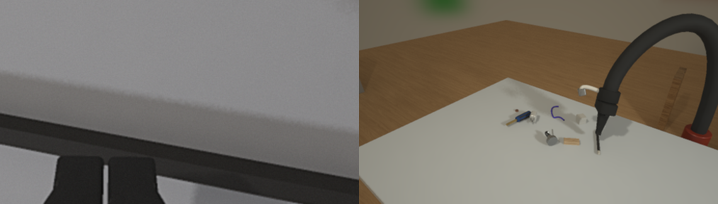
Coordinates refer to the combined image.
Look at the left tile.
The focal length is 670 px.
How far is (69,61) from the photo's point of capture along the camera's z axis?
17.8 centimetres

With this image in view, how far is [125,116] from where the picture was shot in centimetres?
17.9

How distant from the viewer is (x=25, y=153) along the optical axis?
0.190 m

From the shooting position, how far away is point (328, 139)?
0.170m

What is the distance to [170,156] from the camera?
172 millimetres

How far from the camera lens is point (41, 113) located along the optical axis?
0.606ft

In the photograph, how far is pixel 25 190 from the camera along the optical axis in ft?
0.635

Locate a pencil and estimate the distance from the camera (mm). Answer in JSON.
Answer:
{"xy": [169, 161], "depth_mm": 171}
